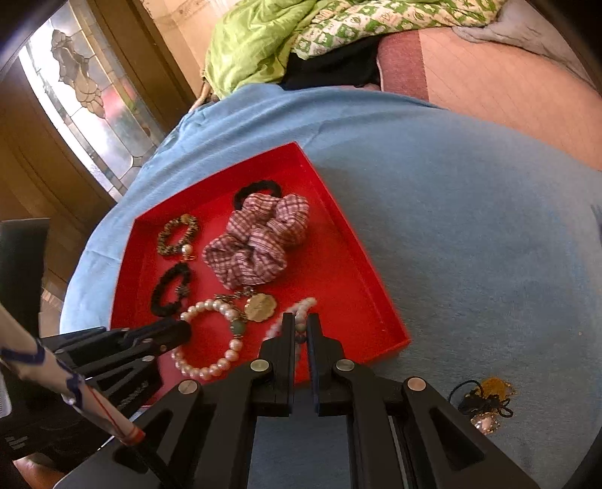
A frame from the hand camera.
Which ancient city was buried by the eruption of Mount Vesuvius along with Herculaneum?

Pompeii was buried along with Herculaneum in the year 79.

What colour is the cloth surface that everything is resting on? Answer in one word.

Blue

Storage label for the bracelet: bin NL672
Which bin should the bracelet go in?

The bracelet should go in bin NL672.

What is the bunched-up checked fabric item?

It is a hair scrunchie.

please estimate depth for the point at <123, 197>
In centimeters, please.

39.8 cm.

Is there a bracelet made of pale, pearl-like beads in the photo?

Yes, there is.

Find the depth of the blue cloth at pixel <470, 226>. In centimeters, please.

16.2 cm.

